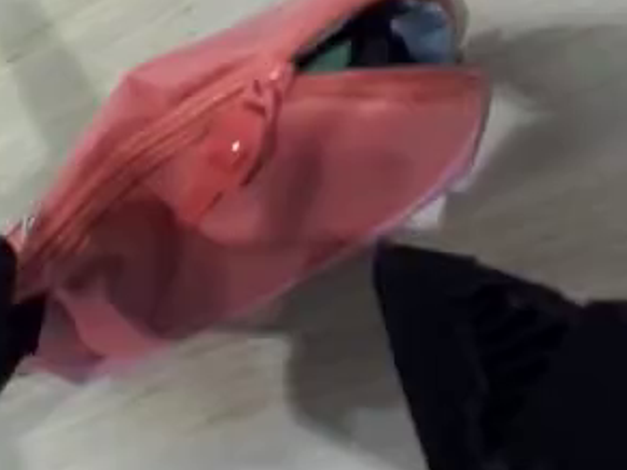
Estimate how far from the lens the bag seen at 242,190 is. about 26.3cm
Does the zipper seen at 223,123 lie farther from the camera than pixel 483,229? no
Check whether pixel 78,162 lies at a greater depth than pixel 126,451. no
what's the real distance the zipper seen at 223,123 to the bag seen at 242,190 about 2.6cm
